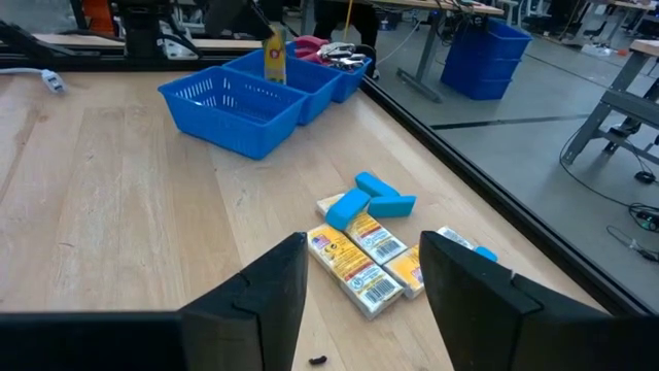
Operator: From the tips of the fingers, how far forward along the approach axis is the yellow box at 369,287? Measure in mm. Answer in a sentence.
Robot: Along where the gripper points, the separation between its tips and the yellow box at 369,287 is 127 mm.
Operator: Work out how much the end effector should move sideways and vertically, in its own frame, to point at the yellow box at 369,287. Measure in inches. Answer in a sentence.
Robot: The sideways and vertical offset from the gripper's axis to the yellow box at 369,287 is 0.8 in to the right and 4.5 in down.
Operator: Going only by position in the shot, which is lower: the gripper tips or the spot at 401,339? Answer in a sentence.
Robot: The spot at 401,339 is lower in the shot.
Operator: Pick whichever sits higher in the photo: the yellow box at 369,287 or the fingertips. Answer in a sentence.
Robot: In the photo, the fingertips appear higher than the yellow box at 369,287.
